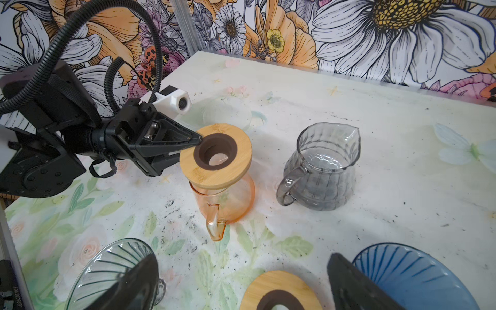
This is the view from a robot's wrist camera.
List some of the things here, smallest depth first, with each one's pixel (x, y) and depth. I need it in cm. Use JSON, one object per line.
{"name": "blue glass bowl", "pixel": [415, 280], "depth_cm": 16.6}
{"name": "orange glass mug", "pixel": [216, 169], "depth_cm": 22.1}

